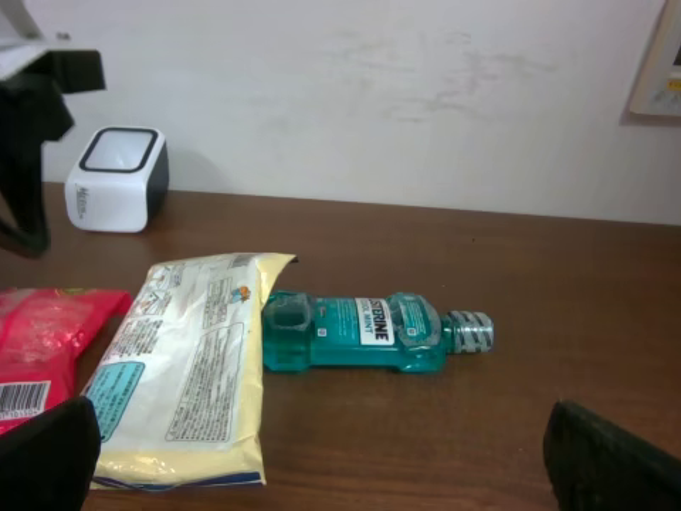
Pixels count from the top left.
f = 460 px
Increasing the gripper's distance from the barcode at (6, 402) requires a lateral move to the right.
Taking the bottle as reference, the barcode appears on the left side in the photo.
